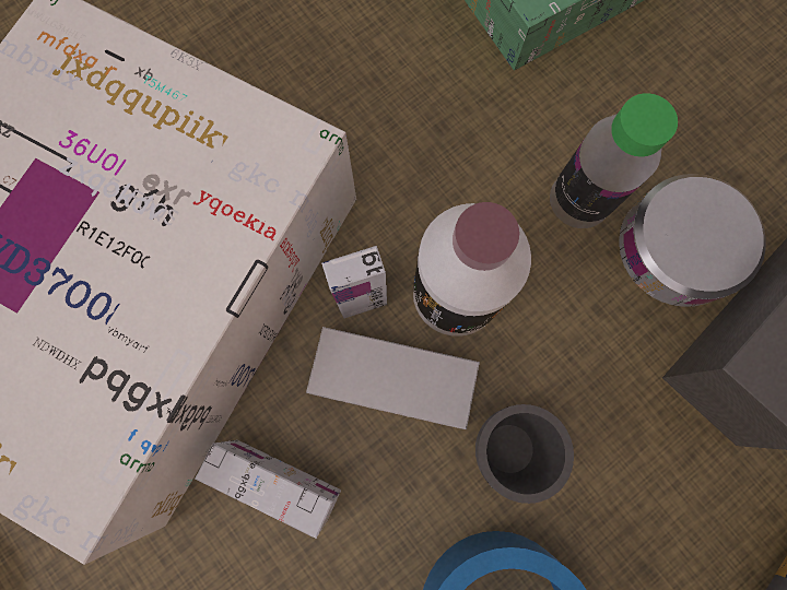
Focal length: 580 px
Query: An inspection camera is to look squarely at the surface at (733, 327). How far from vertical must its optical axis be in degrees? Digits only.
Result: 90
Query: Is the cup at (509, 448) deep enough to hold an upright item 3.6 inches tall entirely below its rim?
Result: no
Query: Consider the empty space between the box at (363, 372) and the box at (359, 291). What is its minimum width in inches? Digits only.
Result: 0.5
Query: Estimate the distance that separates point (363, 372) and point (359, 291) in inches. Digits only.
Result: 2.1
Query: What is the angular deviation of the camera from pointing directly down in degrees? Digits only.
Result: 12
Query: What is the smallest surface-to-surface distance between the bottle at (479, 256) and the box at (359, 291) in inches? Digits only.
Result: 0.7
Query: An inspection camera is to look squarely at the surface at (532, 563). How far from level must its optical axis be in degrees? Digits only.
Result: 90
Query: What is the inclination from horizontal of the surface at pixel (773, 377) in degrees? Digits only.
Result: 0
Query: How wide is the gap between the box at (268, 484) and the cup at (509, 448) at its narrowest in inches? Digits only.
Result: 3.3
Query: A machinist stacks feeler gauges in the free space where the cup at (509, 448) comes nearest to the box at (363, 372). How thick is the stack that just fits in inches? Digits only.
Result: 0.3
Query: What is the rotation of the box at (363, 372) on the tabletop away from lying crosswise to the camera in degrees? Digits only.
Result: 13
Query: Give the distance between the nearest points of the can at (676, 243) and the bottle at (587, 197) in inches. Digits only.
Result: 0.4
